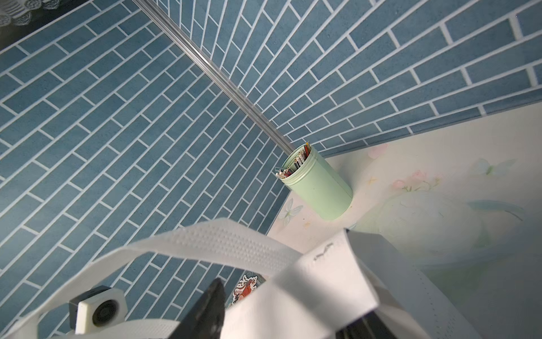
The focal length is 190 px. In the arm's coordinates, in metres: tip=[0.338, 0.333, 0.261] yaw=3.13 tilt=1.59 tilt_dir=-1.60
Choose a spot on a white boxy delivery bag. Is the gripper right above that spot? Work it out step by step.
White boxy delivery bag: pixel (353, 277)
Spot straight below the gripper: below the image
Error right in the image ≈ 0.036 m
Error up in the image ≈ -0.012 m, after correcting for the viewing angle (in raw pixels, the point is above the landing spot)
Image right, in the arm's axes = (cos(yaw), sin(yaw)) = (cos(3.13), sin(3.13)) = (-1.000, 0.012)
Image up, in the arm's axes = (-sin(yaw), cos(yaw)) = (-0.012, -1.000)
Move = error right × image right + error up × image up = 0.036 × (-1.000, 0.012) + (-0.012) × (-0.012, -1.000) = (-0.036, 0.012) m
New position = tip + move = (0.338, 0.333) + (-0.036, 0.012) = (0.302, 0.345) m
Distance to move = √((-0.036)² + 0.012²) = 0.038 m
Lined up (within 0.02 m)? 0.038 ≥ 0.02, so no
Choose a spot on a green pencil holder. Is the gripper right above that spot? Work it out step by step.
Green pencil holder: pixel (315, 181)
Spot straight below the gripper: below the image
Error right in the image ≈ -0.012 m
Error up in the image ≈ 0.322 m
Image right, in the arm's axes = (cos(yaw), sin(yaw)) = (cos(3.13), sin(3.13)) = (-1.000, 0.012)
Image up, in the arm's axes = (-sin(yaw), cos(yaw)) = (-0.012, -1.000)
Move = error right × image right + error up × image up = -0.012 × (-1.000, 0.012) + 0.322 × (-0.012, -1.000) = (0.008, -0.322) m
New position = tip + move = (0.338, 0.333) + (0.008, -0.322) = (0.346, 0.011) m
Distance to move = √(0.008² + (-0.322)²) = 0.322 m
Lined up (within 0.02 m)? 0.322 ≥ 0.02, so no
